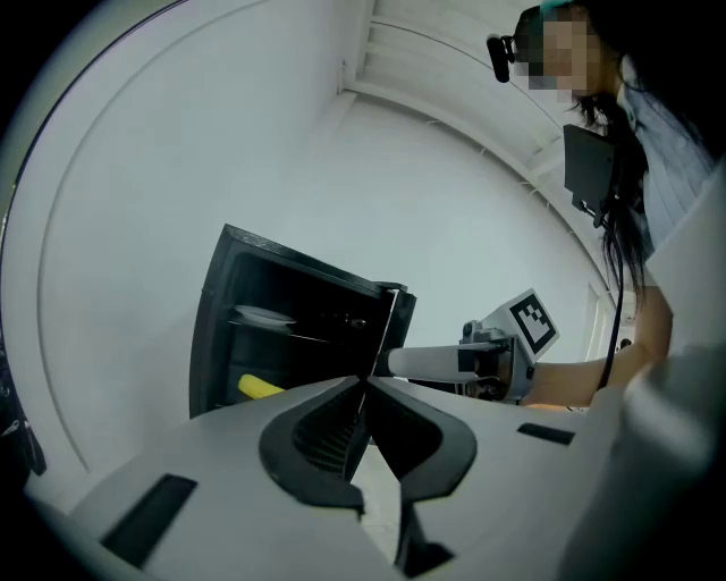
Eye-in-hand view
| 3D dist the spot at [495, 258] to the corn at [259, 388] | 64.7in |
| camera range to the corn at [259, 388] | 14.6in |
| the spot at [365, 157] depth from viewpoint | 40.9in |
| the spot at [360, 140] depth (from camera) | 41.0in |
